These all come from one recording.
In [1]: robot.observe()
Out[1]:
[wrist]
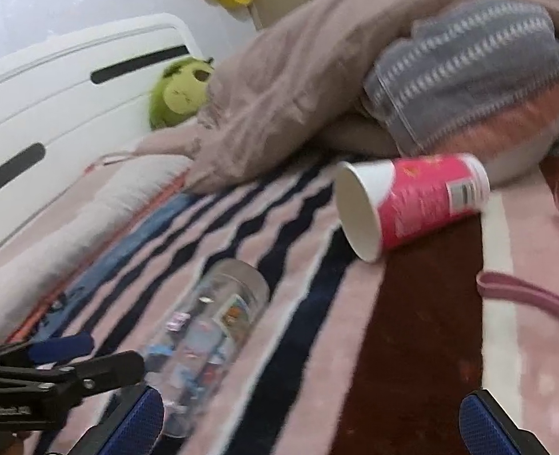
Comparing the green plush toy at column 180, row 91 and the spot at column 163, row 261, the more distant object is the green plush toy at column 180, row 91.
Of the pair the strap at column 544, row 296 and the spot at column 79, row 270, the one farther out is the spot at column 79, row 270.
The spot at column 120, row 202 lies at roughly 612 millimetres from the camera.
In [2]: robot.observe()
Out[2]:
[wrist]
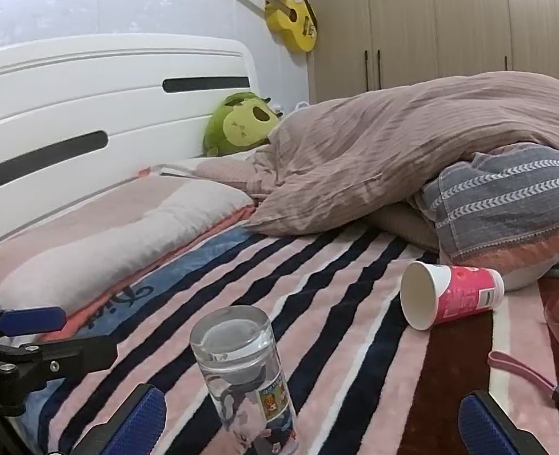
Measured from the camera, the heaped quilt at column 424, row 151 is 575 millimetres away.
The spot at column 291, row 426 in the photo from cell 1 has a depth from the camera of 178 millimetres.
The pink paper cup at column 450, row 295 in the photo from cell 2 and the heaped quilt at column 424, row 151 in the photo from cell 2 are 308 millimetres apart.
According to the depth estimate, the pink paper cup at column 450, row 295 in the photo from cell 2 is 358 millimetres from the camera.
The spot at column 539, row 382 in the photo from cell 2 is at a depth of 256 millimetres.
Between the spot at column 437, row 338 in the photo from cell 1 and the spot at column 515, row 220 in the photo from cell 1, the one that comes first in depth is the spot at column 437, row 338 in the photo from cell 1.
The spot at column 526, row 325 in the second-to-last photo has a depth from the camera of 169 millimetres.
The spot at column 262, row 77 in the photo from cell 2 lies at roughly 1845 millimetres from the camera.
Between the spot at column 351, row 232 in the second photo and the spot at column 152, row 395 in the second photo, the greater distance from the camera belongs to the spot at column 351, row 232 in the second photo.
